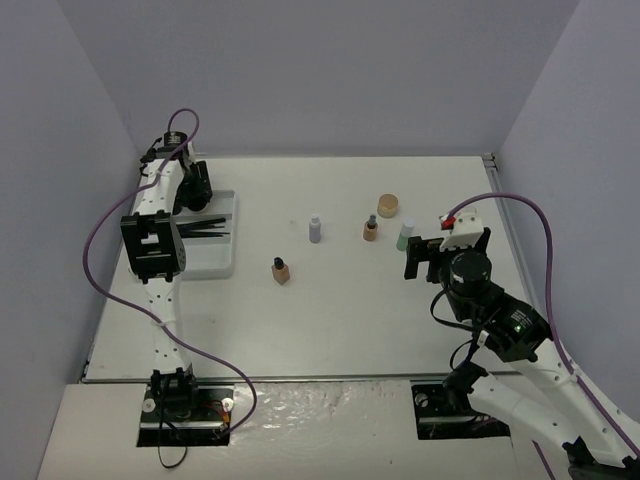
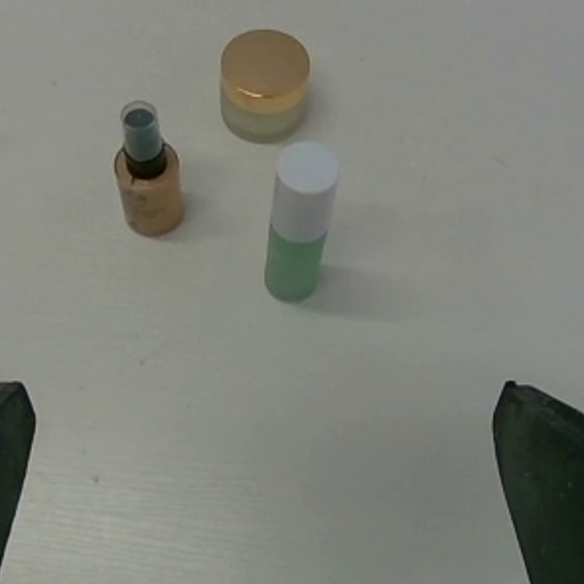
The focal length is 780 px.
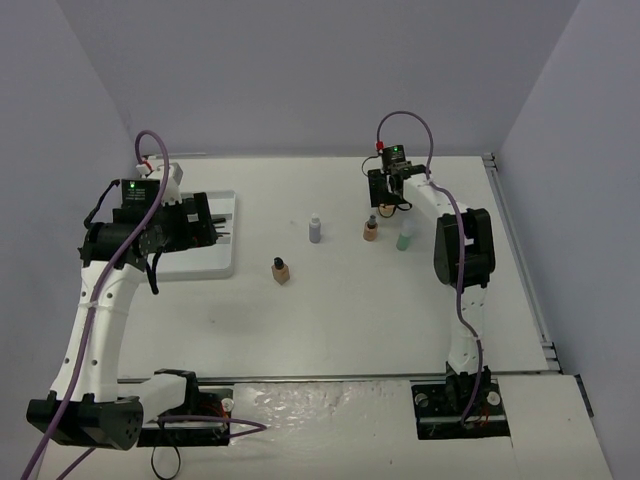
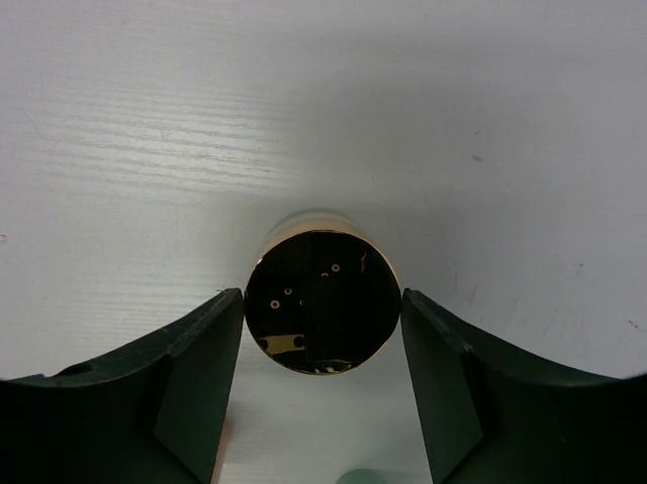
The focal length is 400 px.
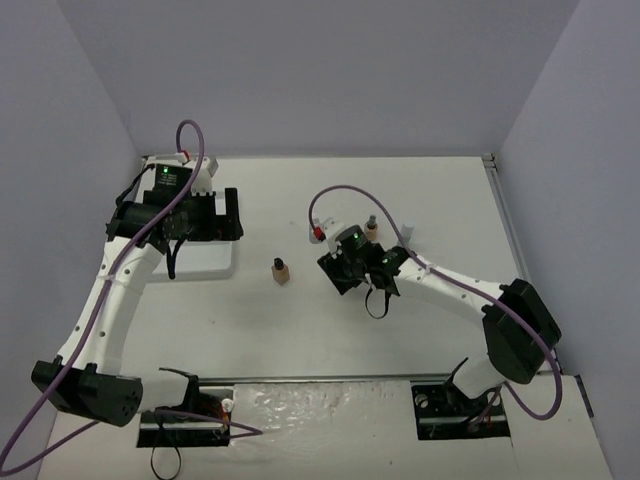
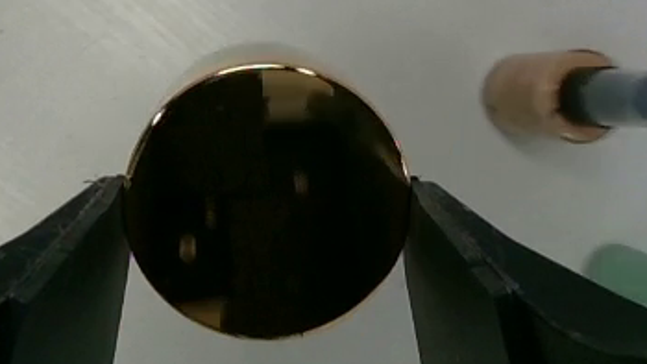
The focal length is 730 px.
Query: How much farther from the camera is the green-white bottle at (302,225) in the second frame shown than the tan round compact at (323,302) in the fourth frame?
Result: 0.241 m.
